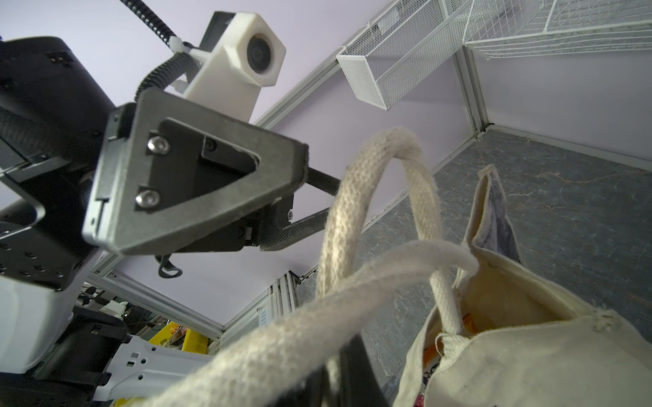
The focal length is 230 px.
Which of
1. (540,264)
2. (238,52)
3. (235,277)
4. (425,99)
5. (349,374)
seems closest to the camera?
(349,374)

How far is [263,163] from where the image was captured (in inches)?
3.48

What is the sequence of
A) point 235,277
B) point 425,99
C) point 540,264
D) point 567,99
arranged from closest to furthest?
point 540,264 → point 567,99 → point 425,99 → point 235,277

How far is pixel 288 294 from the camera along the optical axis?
69.1 centimetres

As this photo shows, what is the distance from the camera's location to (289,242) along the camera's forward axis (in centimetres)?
15.9

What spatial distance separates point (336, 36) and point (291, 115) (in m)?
0.183

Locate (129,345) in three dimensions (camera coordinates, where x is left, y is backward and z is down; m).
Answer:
(0.288, -0.330, 0.202)

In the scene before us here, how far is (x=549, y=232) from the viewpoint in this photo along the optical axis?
0.404 m

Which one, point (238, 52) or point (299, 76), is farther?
point (299, 76)

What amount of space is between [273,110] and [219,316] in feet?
2.130

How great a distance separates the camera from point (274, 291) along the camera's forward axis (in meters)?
0.731

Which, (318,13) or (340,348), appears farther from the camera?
(318,13)

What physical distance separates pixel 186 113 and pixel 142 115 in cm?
1.7

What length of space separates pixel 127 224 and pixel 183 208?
2.3cm

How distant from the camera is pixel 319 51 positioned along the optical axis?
1.625 feet

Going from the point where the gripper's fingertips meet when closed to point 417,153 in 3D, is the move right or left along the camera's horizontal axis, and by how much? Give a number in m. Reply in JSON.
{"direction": "right", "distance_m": 0.044}

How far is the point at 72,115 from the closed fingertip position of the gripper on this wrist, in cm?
18.1

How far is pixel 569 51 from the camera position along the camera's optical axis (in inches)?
10.89

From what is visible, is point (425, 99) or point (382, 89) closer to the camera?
point (382, 89)

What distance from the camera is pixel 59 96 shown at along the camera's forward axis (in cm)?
12.9

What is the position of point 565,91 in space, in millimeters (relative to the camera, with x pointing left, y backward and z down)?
(-457, -442, -190)

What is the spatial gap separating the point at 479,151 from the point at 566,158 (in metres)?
0.170

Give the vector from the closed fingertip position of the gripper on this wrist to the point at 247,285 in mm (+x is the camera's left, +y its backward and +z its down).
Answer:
(259, -637, 217)

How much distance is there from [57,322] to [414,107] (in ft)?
2.367

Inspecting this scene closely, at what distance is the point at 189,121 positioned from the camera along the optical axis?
0.310ft

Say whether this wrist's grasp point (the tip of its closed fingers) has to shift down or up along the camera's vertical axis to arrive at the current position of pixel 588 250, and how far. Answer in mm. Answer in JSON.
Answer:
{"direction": "down", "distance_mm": 30}

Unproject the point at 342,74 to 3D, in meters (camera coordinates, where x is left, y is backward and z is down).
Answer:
(-0.032, -0.533, -0.266)
